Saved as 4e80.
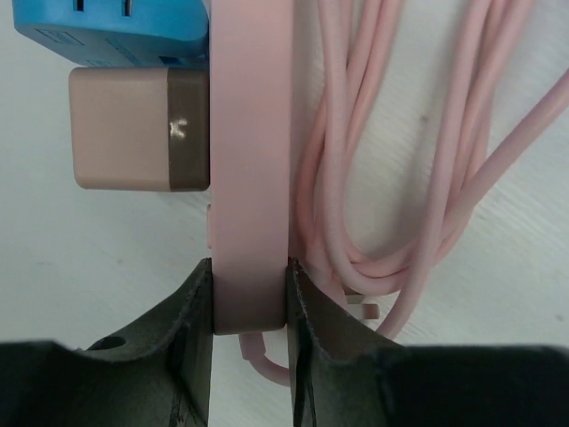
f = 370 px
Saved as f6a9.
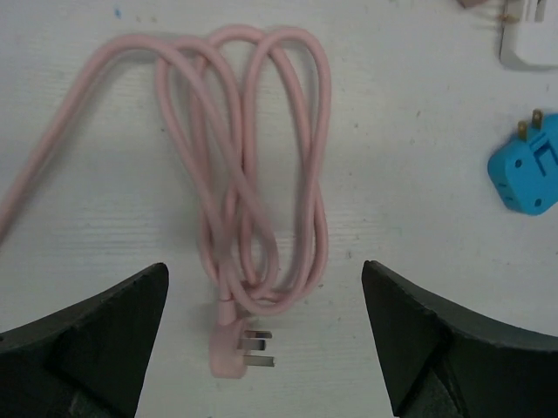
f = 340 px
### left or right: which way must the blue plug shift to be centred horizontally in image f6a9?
Left

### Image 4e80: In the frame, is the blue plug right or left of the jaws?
Left

